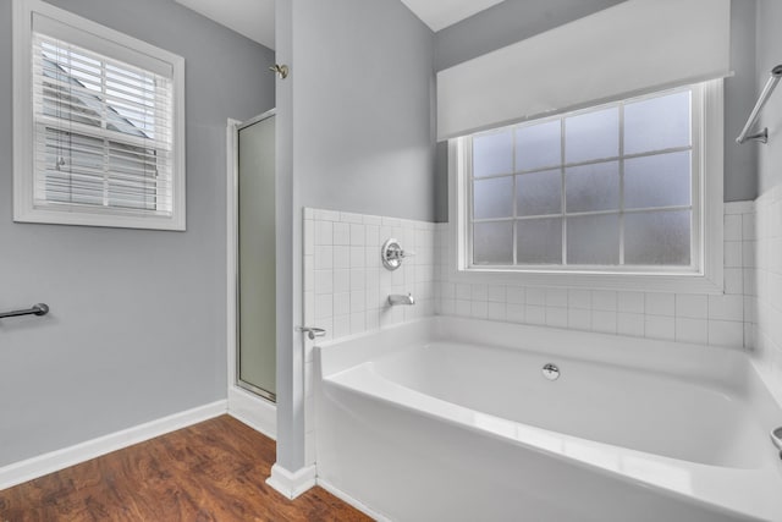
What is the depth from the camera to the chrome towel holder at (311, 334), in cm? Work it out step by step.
Edge pixels: (297, 329), (326, 331)
True size across the view: about 12.5 cm
Size in the image = sqrt((326 - 297)^2 + (331 - 329)^2) = 29 px
Focal length: about 350 px
Distance = focal length * true size / size in the image = 350 * 12.5 / 29 = 150.9 cm
